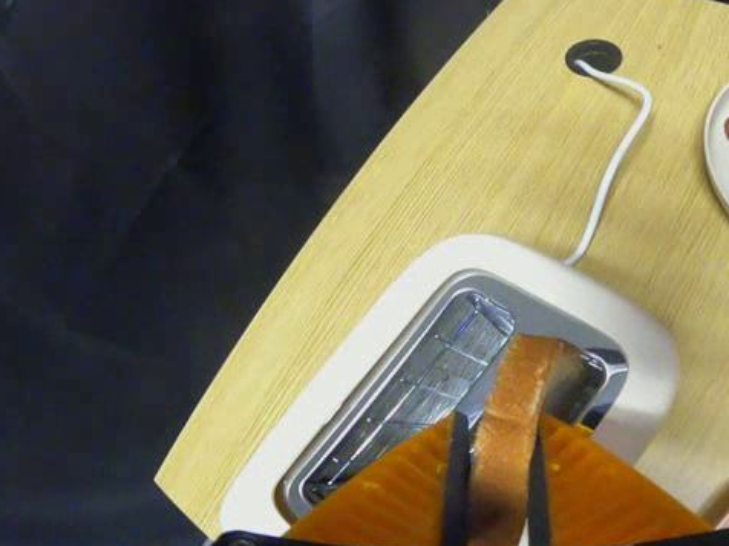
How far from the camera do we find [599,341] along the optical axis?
164 millimetres

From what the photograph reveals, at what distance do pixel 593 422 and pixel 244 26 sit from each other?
76.8cm

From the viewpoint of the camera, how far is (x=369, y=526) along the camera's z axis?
91mm

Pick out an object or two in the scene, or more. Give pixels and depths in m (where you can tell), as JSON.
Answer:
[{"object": "white cord", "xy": [617, 158]}, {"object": "toaster", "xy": [438, 364], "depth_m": 0.213}]

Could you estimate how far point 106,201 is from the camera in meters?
0.671

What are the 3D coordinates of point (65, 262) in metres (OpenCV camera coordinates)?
(-0.458, -0.001, 0.663)

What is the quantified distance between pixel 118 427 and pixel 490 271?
892 millimetres

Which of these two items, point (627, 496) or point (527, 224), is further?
point (527, 224)

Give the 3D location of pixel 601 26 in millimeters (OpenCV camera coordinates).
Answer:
(240, -302, 430)

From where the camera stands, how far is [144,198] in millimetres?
715

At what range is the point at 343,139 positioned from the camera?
0.907 metres

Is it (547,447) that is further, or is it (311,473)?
(311,473)

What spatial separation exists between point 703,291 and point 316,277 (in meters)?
0.329

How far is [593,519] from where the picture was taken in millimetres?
83

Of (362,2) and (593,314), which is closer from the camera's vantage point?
(593,314)

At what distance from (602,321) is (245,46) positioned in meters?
0.735

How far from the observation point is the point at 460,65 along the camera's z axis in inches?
19.50

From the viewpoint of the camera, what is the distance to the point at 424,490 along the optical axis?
0.106 meters
